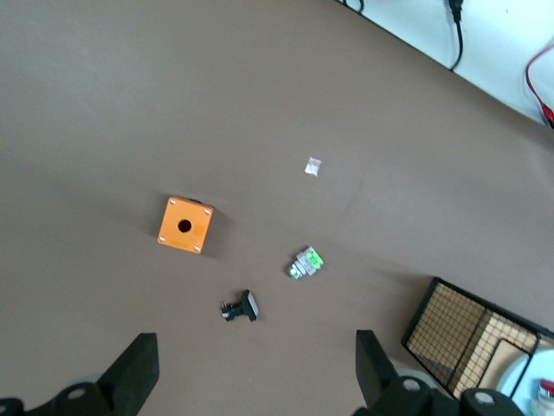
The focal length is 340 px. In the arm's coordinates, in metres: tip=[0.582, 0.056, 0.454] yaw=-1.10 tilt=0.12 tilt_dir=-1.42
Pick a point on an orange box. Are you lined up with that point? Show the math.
Orange box: at (186, 225)
Where the gripper would land: (246, 215)
Offset right in the image ≈ -0.099 m
Offset up in the image ≈ -0.007 m
Image right, in the arm's axes = (cos(yaw), sin(yaw)) = (cos(-1.10), sin(-1.10)) = (0.454, -0.891)
Image up, in the arm's axes = (-sin(yaw), cos(yaw)) = (0.891, 0.454)
Move = offset right * image right + offset up * image up = -0.099 * (0.454, -0.891) + (-0.007) * (0.891, 0.454) = (-0.051, 0.085) m
New position = tip + move = (0.582, 0.056) + (-0.051, 0.085) = (0.531, 0.141) m
Length of the move = sqrt((-0.051)^2 + 0.085^2) = 0.099 m
Lined up (within 0.02 m)? 0.099 >= 0.02, so no
